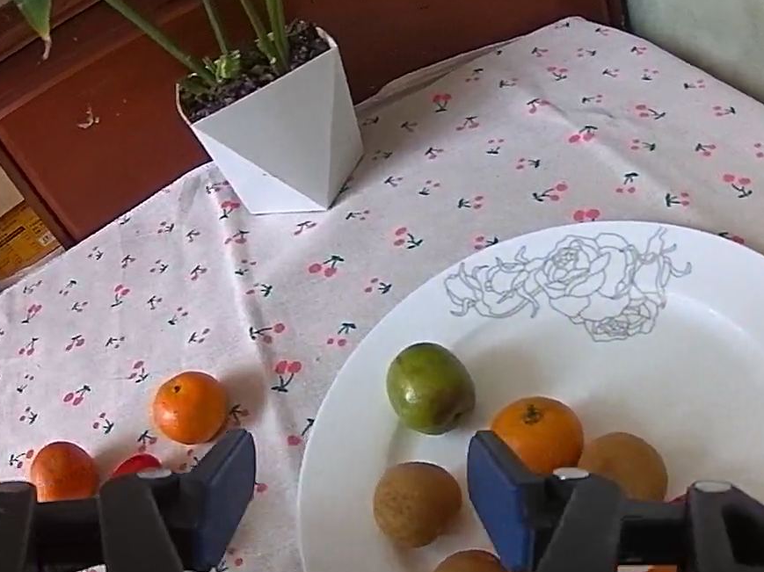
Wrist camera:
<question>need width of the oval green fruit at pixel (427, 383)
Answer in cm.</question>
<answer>2.9 cm, roughly.</answer>
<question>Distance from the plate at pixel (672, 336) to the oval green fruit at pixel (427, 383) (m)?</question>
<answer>It's about 0.096 m.</answer>
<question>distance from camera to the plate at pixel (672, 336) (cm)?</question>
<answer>Somewhere near 22.7 cm.</answer>
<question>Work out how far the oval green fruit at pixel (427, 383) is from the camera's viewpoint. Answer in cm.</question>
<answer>22.2 cm or so.</answer>
